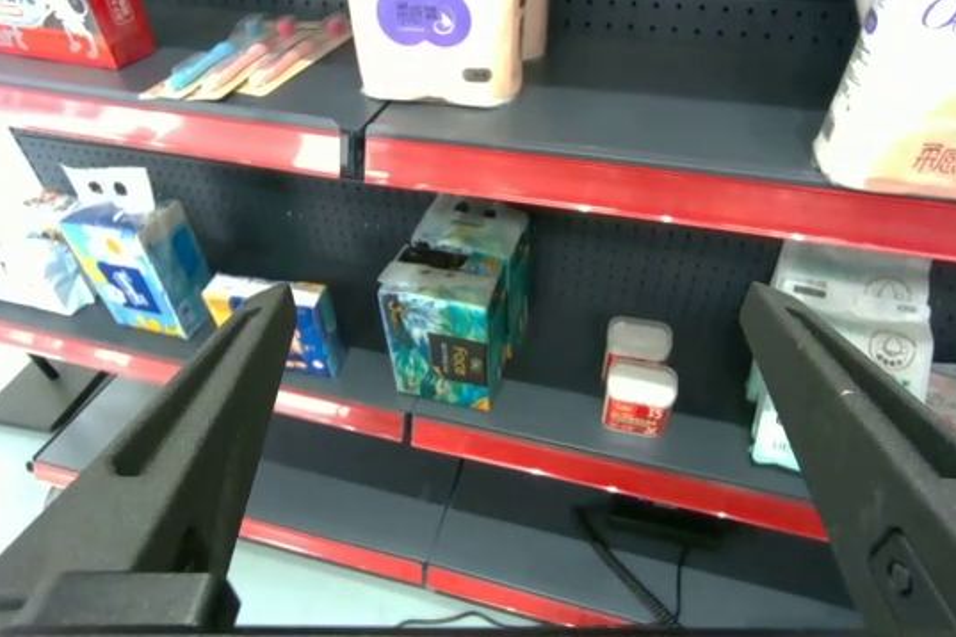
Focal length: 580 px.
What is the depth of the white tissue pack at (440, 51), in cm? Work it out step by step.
Actual span ≈ 14.9 cm
Opposite edges: (356, 51), (520, 51)
Span in the image = 520 - 356 = 164 px
Depth = focal length * actual span / span in the image = 580 * 14.9 / 164 = 52.7 cm
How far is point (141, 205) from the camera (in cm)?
75.4
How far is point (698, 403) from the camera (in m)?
0.775
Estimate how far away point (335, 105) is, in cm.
54.2
